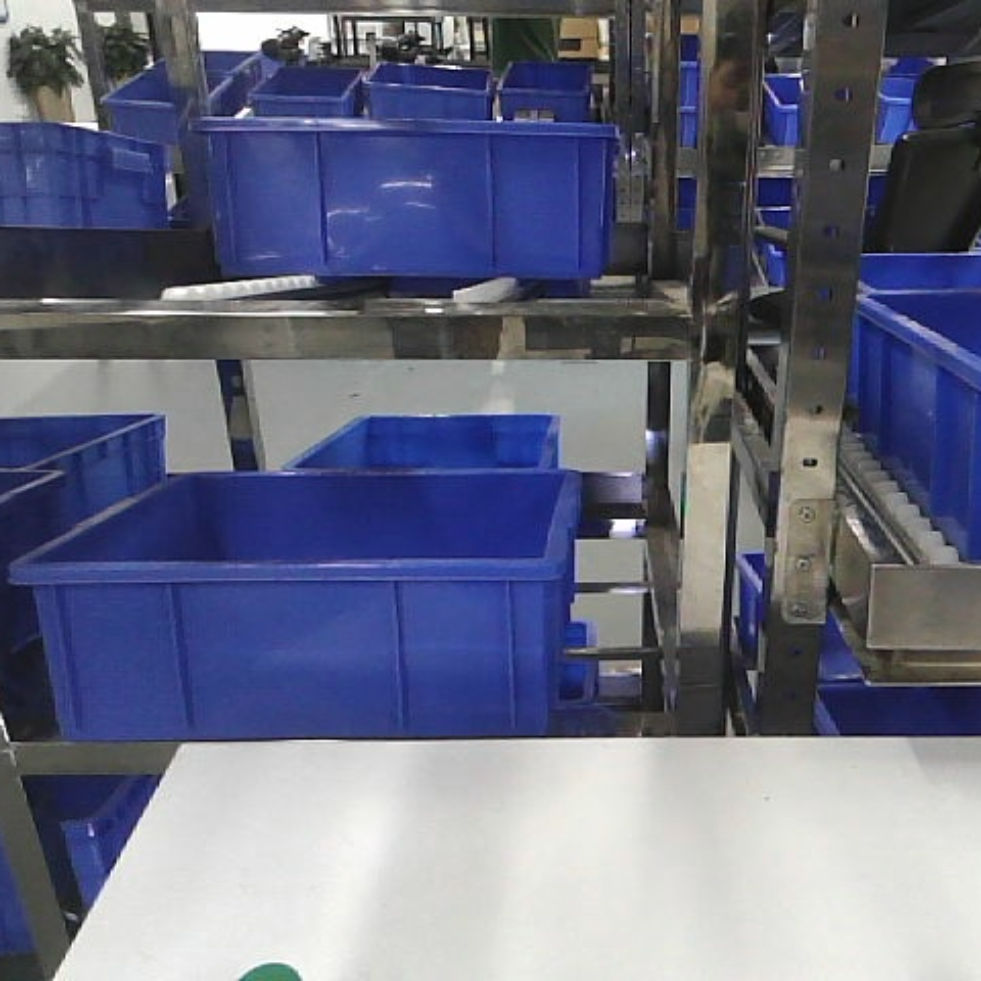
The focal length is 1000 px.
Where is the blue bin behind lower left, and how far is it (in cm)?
(422, 440), 161.2 cm
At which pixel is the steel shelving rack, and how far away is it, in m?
(896, 620), 0.770 m
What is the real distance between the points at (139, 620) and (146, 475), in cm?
69.1
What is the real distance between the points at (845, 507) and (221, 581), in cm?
54.7
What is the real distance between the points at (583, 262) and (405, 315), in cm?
42.9
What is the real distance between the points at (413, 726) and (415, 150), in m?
0.64
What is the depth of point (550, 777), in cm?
80.6
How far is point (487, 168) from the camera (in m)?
1.14
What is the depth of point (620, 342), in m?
0.79
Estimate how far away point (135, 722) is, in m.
0.92
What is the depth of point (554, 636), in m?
0.92
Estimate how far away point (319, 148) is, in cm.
113.8
